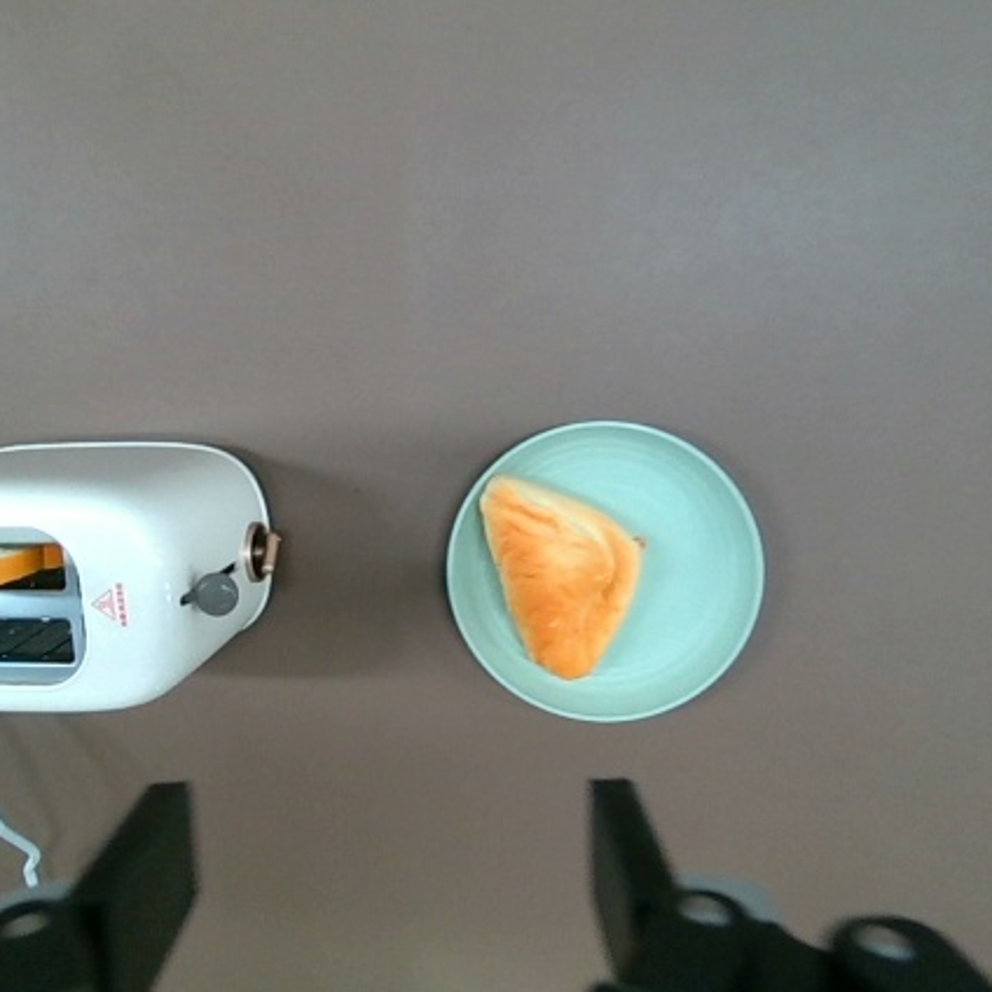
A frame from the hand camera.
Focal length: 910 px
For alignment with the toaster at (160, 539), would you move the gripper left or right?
Left.
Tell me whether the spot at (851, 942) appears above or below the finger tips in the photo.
Below.
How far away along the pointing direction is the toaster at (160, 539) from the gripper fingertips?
32 centimetres.
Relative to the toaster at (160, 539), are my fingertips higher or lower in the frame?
Lower.
